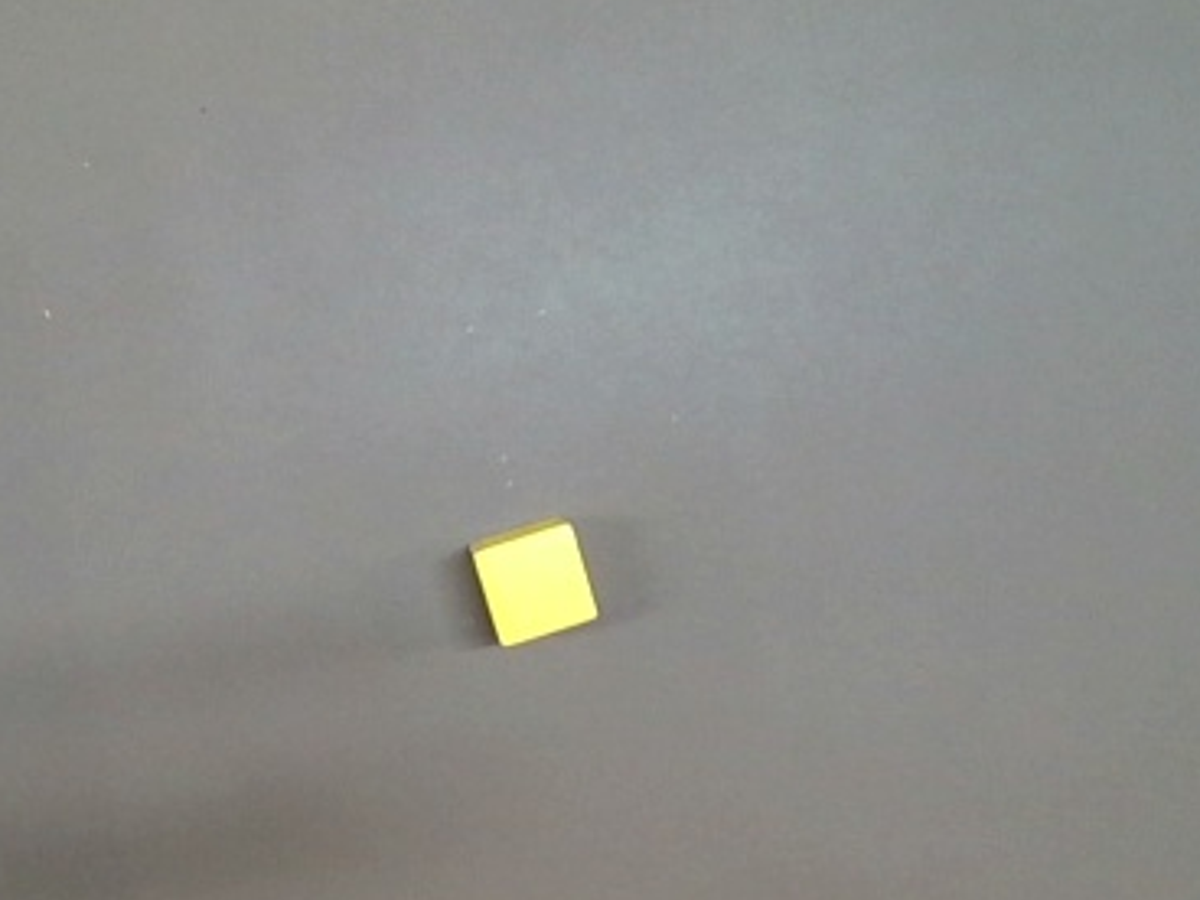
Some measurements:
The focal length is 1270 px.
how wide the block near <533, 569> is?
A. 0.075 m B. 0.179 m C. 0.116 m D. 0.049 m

D.

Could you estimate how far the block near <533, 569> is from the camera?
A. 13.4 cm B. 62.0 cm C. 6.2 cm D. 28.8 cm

B.

